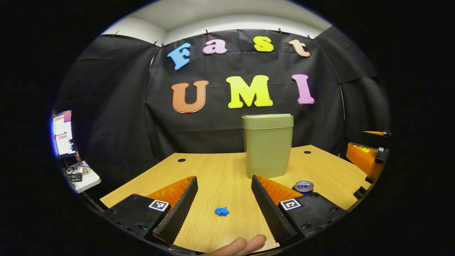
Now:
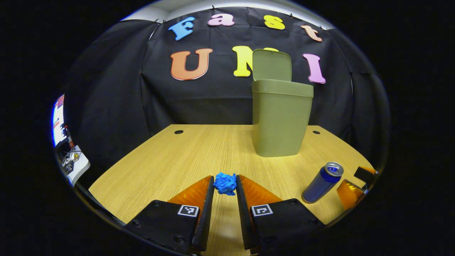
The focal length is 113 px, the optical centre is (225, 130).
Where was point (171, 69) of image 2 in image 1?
[173, 101]
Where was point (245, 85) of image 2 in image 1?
[239, 117]
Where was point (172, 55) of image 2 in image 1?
[172, 87]
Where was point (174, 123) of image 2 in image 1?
[177, 152]
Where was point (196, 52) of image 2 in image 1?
[194, 84]
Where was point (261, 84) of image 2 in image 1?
[246, 122]
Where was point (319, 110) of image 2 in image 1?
[311, 129]
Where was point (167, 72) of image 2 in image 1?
[169, 104]
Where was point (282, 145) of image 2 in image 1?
[269, 170]
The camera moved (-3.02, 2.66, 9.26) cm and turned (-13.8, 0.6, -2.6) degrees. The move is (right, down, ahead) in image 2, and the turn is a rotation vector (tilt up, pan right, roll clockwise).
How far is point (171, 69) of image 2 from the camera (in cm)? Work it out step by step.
Same point in image 1: (173, 101)
Lens distortion: too large to triangulate
Estimated depth ≈ 64.6 cm
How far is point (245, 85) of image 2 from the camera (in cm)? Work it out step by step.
Same point in image 1: (239, 117)
Lens distortion: too large to triangulate
Estimated depth ≈ 72.0 cm
